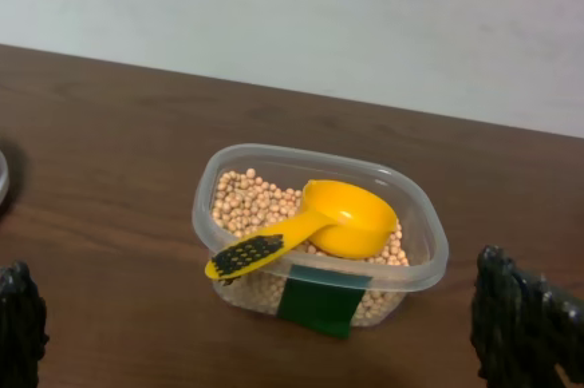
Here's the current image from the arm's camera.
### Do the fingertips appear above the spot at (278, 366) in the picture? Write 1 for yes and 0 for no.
1

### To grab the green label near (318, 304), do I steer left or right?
right

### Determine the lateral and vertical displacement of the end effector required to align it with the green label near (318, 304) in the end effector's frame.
43mm right, 128mm down

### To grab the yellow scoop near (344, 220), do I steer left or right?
right

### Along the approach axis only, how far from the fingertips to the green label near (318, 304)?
134mm

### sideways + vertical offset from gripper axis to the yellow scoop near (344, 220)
63mm right, 89mm down

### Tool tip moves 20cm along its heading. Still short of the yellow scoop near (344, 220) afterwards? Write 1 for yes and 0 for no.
0

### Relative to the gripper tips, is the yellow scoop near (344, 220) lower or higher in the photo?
higher

